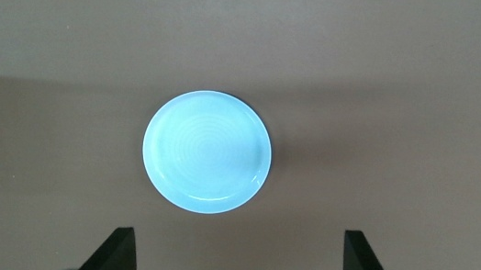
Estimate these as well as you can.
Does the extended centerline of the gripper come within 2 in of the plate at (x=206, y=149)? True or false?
False.

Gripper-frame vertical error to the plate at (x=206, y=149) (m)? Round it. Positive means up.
-0.04

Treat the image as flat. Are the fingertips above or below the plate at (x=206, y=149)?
Below.

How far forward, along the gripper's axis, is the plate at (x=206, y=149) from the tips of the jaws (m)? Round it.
0.36

